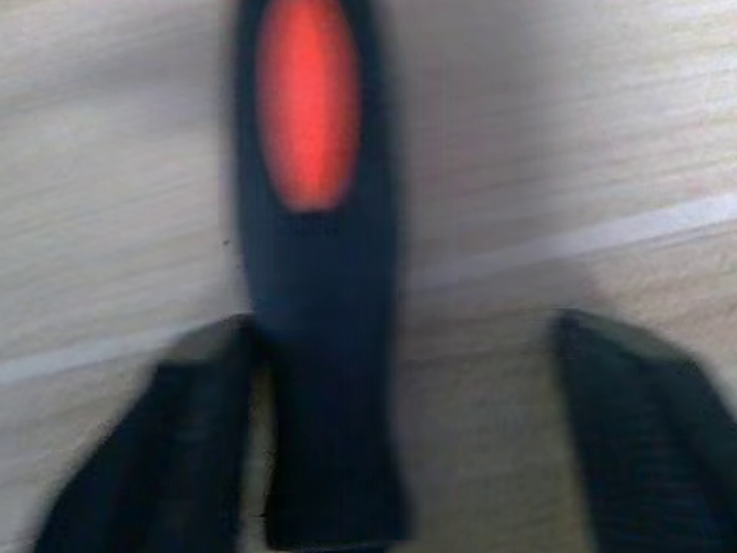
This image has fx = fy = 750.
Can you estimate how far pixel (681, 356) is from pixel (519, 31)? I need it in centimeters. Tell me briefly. That's roughly 5.8 centimetres.
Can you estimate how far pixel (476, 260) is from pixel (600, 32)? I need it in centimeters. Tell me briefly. That's roughly 4.1 centimetres.
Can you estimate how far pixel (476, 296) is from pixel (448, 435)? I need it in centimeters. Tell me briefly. That's roughly 2.0 centimetres.
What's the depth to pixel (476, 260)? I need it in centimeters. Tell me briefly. It's roughly 10.9 centimetres from the lens.
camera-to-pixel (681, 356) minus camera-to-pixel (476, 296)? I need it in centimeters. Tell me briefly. -2.4 centimetres, approximately.
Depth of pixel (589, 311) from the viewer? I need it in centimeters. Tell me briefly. Close to 10.6 centimetres.
